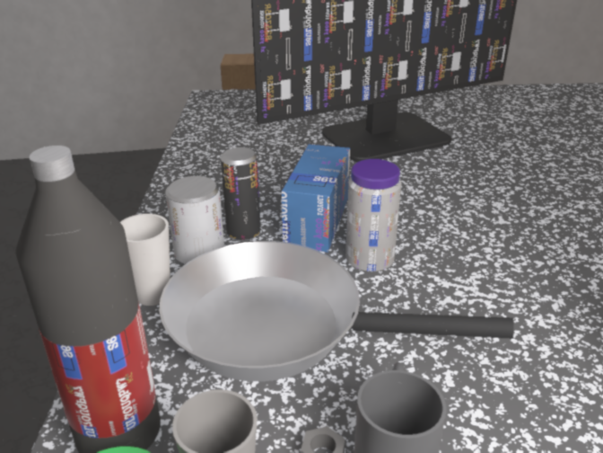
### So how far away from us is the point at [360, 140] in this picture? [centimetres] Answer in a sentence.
It's roughly 119.2 cm from the lens.

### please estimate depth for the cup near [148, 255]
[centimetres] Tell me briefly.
73.2 cm, roughly.

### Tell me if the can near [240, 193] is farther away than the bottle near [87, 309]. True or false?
True

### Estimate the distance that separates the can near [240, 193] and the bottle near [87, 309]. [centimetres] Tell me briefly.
About 40.9 cm apart.

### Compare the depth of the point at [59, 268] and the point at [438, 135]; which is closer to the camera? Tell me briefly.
The point at [59, 268].

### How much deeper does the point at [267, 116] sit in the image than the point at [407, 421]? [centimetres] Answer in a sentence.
The point at [267, 116] sits 49.5 cm further back.

